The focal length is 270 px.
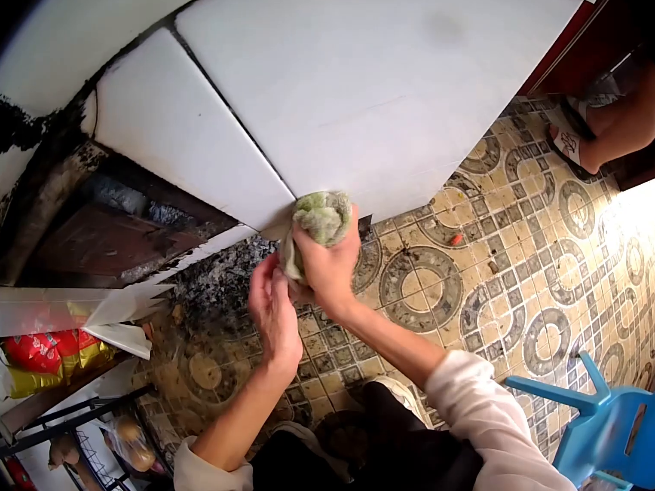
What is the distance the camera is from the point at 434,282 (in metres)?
0.570

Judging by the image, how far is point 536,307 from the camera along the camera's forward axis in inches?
20.73

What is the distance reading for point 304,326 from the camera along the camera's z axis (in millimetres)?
591

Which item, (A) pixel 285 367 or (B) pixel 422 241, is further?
(B) pixel 422 241

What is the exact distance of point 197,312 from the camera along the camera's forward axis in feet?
2.043

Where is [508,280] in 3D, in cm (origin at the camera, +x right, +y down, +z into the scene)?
(45.2, 8.2, 54.8)

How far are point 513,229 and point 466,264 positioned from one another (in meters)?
0.180

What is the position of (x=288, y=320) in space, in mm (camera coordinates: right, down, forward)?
(-45, 84, 292)

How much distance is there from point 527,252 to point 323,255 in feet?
1.914

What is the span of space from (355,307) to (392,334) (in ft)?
0.181

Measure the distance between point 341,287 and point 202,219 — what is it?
186 millimetres

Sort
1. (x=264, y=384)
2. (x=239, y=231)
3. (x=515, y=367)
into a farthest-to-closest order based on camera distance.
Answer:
1. (x=515, y=367)
2. (x=239, y=231)
3. (x=264, y=384)

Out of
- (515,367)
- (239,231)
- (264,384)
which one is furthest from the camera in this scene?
(515,367)

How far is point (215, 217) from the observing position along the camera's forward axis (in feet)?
0.981

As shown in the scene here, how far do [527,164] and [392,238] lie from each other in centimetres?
48.4

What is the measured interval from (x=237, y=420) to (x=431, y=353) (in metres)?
0.247

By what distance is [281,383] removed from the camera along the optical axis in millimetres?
280

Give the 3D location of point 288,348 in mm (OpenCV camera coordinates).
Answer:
(-47, 117, 286)

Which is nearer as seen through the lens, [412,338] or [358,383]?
[412,338]

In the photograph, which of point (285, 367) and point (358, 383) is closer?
point (285, 367)

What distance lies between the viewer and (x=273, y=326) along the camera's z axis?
0.286 metres

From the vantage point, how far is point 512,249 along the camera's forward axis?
55.8 cm

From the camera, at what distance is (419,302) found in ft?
1.861
